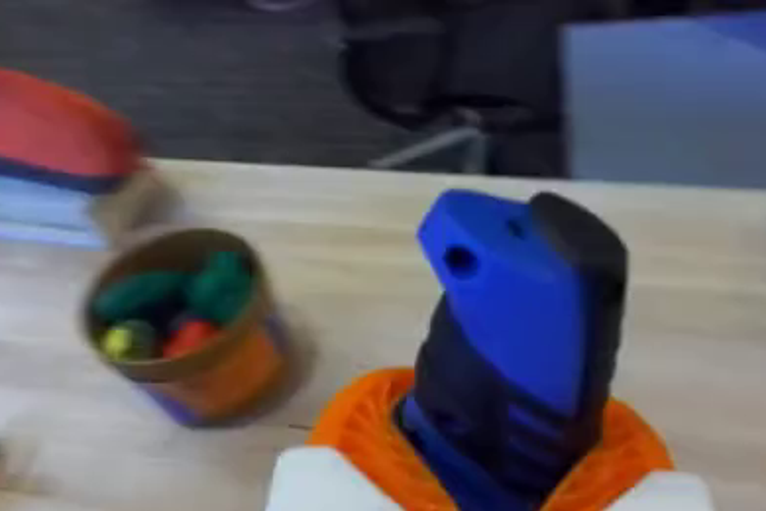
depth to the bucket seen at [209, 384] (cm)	52.6
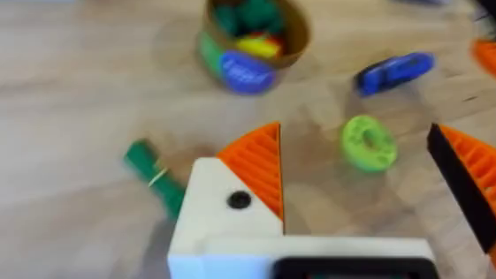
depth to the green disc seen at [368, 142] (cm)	49.5
